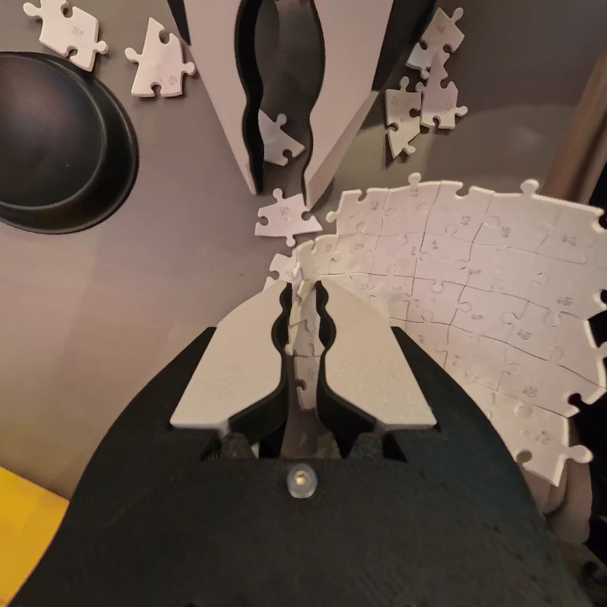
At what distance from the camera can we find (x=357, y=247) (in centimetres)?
14.3

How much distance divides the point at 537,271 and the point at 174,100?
0.653 ft

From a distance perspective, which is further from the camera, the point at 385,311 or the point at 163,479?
the point at 385,311

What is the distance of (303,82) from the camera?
0.15 m

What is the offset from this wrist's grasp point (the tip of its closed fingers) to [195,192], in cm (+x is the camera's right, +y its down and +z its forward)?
(-6.2, -5.3, 0.3)

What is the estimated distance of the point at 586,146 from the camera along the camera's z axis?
0.19 m

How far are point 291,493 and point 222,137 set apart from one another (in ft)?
0.56

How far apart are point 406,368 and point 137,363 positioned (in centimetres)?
14.8

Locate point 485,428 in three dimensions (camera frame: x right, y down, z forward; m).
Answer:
(0.044, 0.030, 0.061)

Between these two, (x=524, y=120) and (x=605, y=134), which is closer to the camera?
(x=524, y=120)

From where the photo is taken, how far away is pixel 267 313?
100 millimetres

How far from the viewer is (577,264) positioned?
3.76 inches

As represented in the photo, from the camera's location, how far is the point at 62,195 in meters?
0.13

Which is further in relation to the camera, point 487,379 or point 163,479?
point 487,379

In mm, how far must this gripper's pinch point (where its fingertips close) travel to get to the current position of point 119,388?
123

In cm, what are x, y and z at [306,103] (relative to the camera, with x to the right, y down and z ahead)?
(0.2, -11.8, 15.0)

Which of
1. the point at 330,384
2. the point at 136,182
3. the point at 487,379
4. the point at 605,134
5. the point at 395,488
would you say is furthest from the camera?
the point at 605,134

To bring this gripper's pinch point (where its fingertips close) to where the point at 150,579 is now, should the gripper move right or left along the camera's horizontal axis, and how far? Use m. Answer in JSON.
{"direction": "left", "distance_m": 0.023}

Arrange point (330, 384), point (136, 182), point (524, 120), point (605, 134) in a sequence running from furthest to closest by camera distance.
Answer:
point (605, 134), point (524, 120), point (136, 182), point (330, 384)

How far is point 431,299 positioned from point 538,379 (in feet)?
0.18

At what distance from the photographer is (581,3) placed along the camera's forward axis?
0.17 metres

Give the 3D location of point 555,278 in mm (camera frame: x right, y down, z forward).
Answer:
(101, -10, 102)

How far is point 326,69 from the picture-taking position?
0.294ft

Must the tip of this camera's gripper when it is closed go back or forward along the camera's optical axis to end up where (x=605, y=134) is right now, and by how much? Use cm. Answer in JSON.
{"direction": "forward", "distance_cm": 4.6}

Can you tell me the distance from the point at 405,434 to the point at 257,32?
20.8 cm

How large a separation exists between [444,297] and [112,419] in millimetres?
202

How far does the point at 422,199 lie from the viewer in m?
0.12
